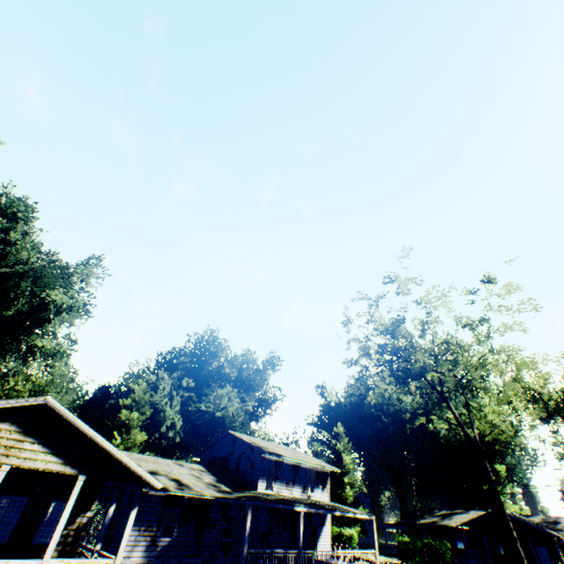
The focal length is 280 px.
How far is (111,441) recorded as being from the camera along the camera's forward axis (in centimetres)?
3269

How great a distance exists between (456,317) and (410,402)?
203ft

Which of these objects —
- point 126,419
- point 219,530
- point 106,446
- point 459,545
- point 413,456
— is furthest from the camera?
point 413,456

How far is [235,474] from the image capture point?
2692 centimetres

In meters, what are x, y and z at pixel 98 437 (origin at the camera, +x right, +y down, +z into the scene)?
(-7.52, 6.37, 11.55)

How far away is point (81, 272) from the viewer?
42344mm

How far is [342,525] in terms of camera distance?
47469 mm

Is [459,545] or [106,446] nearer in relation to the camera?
[106,446]

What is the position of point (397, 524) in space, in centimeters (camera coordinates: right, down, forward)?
(1979, 4178, 4853)

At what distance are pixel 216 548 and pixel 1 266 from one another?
39.5 m

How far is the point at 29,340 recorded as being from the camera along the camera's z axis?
34.9 metres

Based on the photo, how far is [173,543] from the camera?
18531 millimetres

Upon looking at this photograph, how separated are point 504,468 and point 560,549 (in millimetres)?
29932

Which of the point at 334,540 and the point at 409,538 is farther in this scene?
the point at 334,540

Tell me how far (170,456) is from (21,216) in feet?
132

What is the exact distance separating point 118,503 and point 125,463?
12.2 meters

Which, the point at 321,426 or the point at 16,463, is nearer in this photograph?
the point at 16,463

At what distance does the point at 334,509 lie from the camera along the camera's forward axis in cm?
2280

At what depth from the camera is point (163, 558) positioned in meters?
17.9

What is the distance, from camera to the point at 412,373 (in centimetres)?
2305

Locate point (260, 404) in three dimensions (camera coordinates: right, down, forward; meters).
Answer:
(-3.58, 20.22, 46.72)

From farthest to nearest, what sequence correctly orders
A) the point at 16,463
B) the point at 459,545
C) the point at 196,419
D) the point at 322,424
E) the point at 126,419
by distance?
1. the point at 322,424
2. the point at 459,545
3. the point at 196,419
4. the point at 126,419
5. the point at 16,463

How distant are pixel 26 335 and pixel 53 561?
38.0 m
